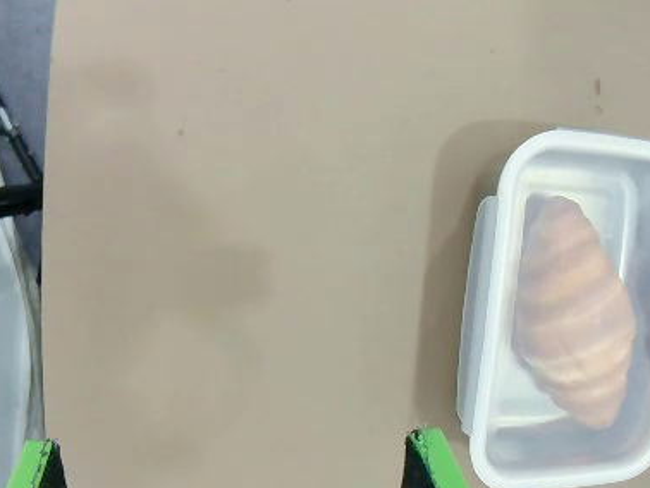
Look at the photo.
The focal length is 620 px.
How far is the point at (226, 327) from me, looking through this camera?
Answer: I'd estimate 0.354 metres.
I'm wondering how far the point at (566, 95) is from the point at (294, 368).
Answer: Somewhere around 0.232 metres.
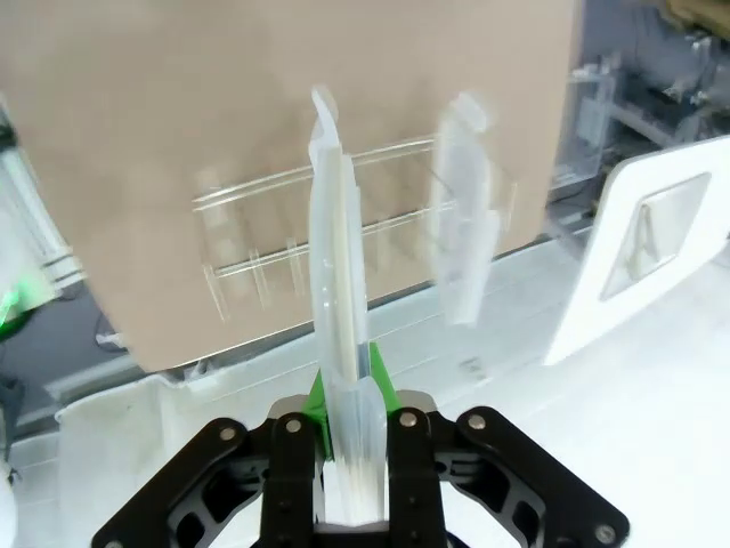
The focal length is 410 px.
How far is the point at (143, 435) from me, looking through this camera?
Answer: I'd estimate 1.372 metres.
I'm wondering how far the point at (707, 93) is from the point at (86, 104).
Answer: Somewhere around 2.754 metres.
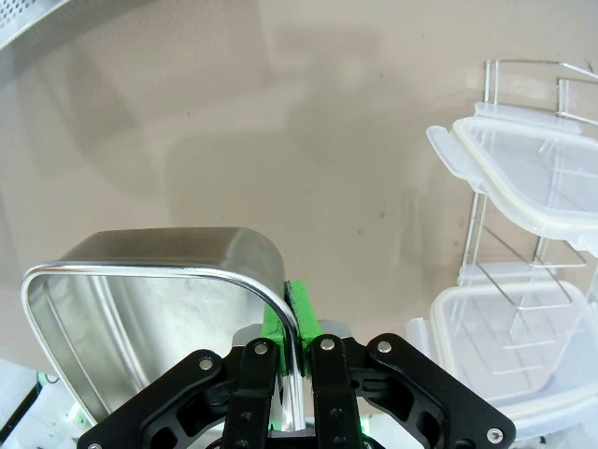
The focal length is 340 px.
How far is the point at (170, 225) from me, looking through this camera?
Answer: I'd estimate 0.309 metres.
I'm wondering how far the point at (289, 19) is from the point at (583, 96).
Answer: Somewhere around 0.299 metres.
